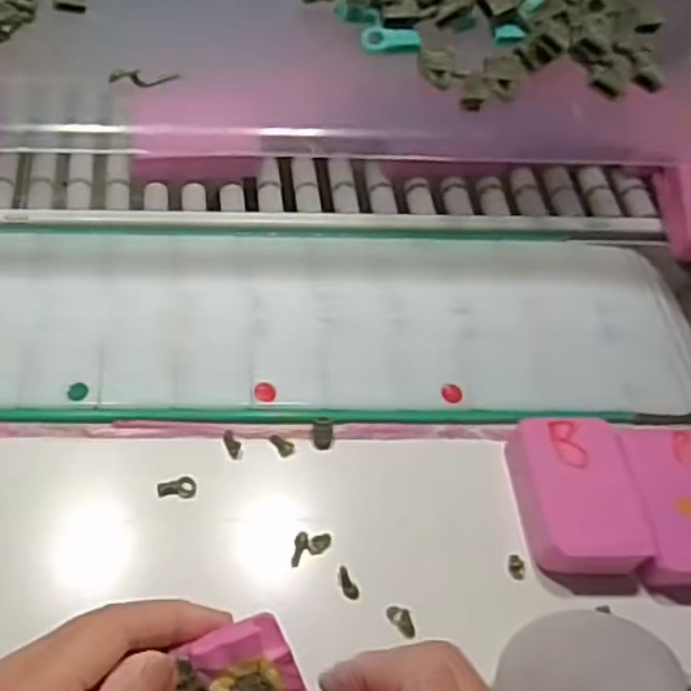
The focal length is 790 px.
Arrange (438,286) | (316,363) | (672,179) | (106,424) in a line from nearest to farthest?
1. (106,424)
2. (316,363)
3. (438,286)
4. (672,179)

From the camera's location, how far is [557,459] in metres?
0.392

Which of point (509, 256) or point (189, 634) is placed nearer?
point (189, 634)

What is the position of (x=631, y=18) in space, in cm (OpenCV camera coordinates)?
(14.2, -16.7, 44.2)

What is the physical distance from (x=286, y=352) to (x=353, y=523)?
0.309 feet

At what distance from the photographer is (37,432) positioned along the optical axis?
0.361m

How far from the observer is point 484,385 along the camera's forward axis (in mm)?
428

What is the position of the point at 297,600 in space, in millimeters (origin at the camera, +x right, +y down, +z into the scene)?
(-22, 114, 353)

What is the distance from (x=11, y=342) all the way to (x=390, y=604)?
222mm

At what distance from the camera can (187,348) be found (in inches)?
15.81

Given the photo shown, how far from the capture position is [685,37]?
1.988ft

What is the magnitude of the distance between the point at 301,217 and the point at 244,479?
0.175 metres

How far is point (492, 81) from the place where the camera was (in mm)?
415

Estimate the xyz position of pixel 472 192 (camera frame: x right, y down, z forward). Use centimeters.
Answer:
(7.6, -9.6, 52.3)

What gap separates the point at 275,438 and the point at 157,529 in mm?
74

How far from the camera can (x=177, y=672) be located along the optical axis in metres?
0.271

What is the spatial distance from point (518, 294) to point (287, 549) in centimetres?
19.5

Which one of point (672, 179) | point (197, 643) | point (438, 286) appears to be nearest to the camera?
point (197, 643)

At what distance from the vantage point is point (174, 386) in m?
0.388

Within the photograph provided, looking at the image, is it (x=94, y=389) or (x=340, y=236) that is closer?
(x=94, y=389)

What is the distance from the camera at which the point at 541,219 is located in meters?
0.518

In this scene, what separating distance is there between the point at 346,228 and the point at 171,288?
11.5cm

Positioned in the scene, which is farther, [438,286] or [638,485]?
[438,286]
